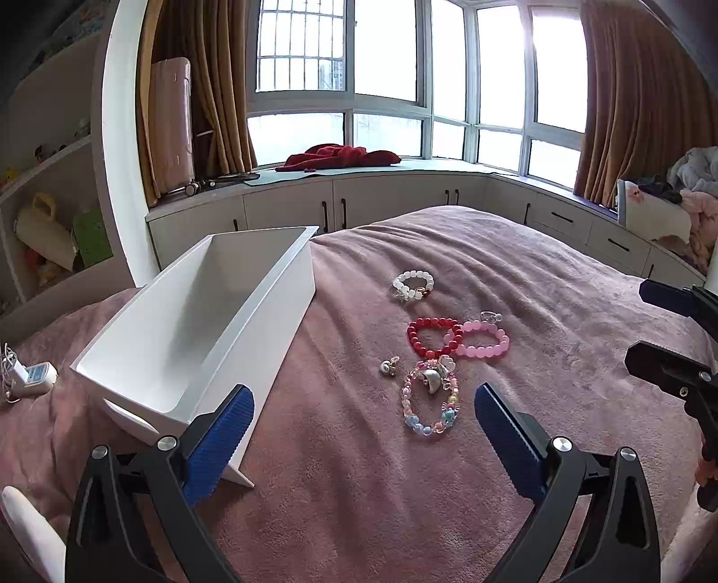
distance camera the spot at x=199, y=176
(in meters) Round it. Tell me briefly.
=> Its depth is about 1.00 meters.
depth of the spot at x=212, y=374
(in meters) Round it. Tell me briefly.
=> Roughly 0.15 meters.
Depth of the empty white box near x=198, y=323 from the viewer, in meters? Round it. Tell me briefly.
=> 0.34 meters.
What's the camera's distance to the small silver earring, in meters? Round it. Tell me briefly.
=> I'd estimate 0.27 meters.
